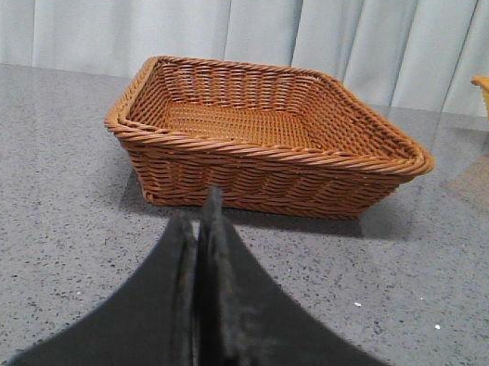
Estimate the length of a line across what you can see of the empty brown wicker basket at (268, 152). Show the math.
Real span: about 24.0 cm
Edge pixels: (104, 126), (429, 151)
Span in pixels = sqrt((429 - 104)^2 + (151 - 126)^2) = 326 px
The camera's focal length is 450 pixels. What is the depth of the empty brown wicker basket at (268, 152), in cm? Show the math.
Depth = focal length * real span / span in pixels = 450 * 24.0 / 326 = 33.1 cm
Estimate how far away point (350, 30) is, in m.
0.767
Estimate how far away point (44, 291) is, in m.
0.247
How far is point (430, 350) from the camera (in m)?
0.240
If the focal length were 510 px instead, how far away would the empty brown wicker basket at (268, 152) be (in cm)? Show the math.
Depth = focal length * real span / span in pixels = 510 * 24.0 / 326 = 37.5 cm
